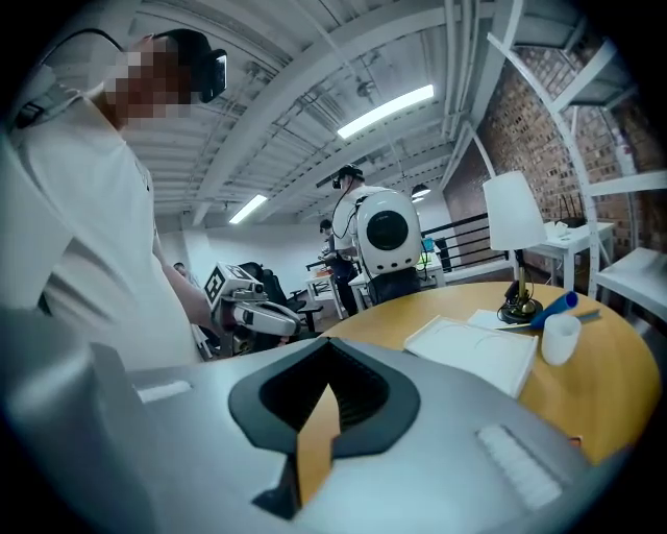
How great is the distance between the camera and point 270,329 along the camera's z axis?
0.602ft

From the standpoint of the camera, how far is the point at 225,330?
19.5cm
